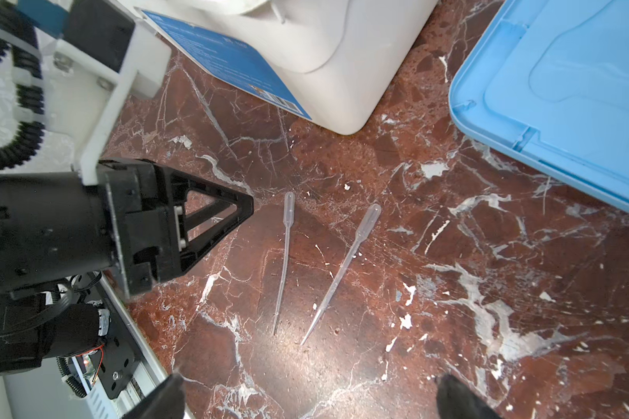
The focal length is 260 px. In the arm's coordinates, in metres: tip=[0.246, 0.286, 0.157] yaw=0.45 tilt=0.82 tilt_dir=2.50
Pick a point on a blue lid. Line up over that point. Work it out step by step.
Blue lid: pixel (565, 91)
Going straight down, the gripper lands at: (383, 337)
Offset right in the image ≈ 0.145 m
Offset up in the image ≈ 0.167 m
Image right, in the arm's axes = (cos(yaw), sin(yaw)) = (cos(0.45), sin(0.45)) = (0.900, 0.435)
Image up, in the arm's axes = (-sin(yaw), cos(yaw)) = (-0.435, 0.900)
Move = offset right × image right + offset up × image up = 0.145 × (0.900, 0.435) + 0.167 × (-0.435, 0.900) = (0.058, 0.213) m
New position = tip + move = (0.246, 0.286) + (0.058, 0.213) = (0.304, 0.499) m
Distance to move = √(0.058² + 0.213²) = 0.221 m
Lined up to begin with (within 0.02 m)? 0.221 ≥ 0.02, so no
